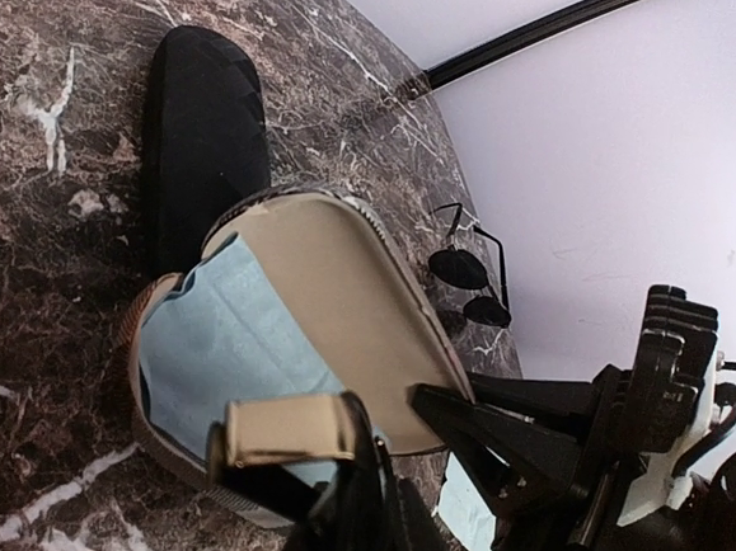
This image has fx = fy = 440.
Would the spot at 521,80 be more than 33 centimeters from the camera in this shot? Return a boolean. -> true
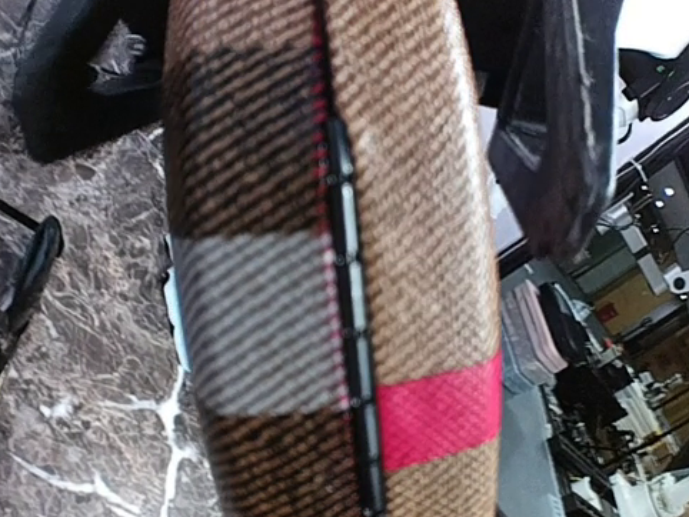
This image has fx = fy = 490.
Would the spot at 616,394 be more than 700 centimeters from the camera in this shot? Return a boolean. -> false
